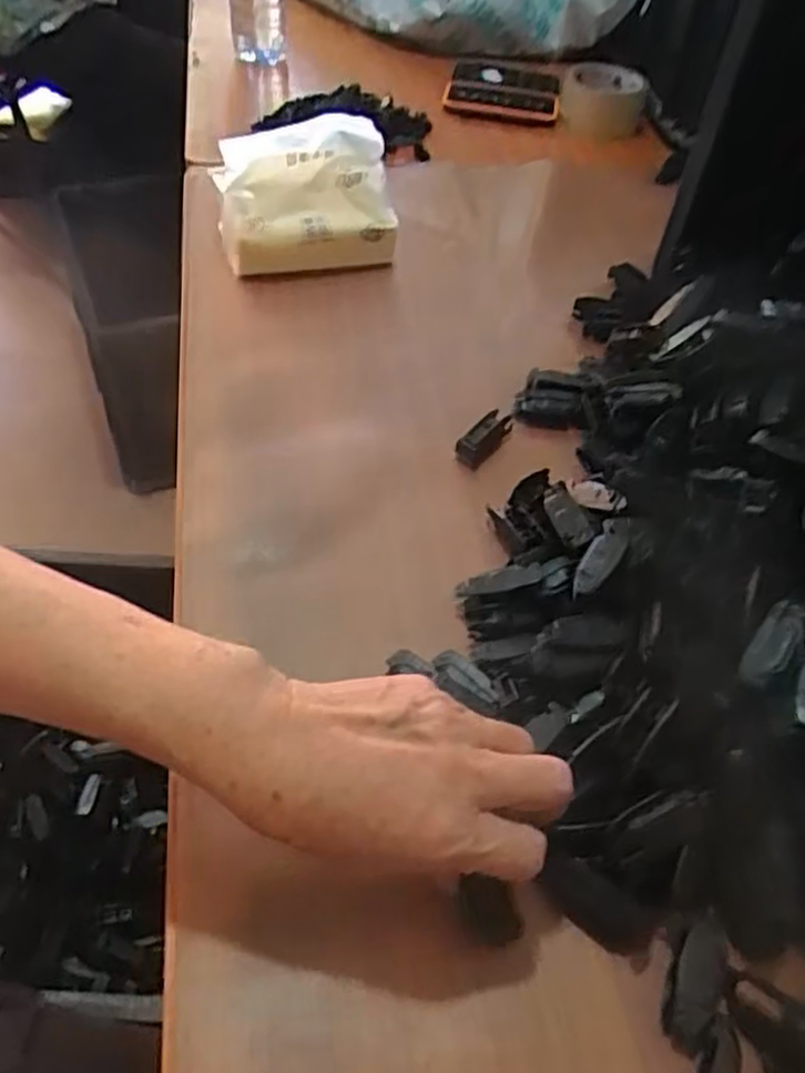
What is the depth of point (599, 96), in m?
0.934
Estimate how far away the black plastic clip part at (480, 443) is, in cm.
54.2
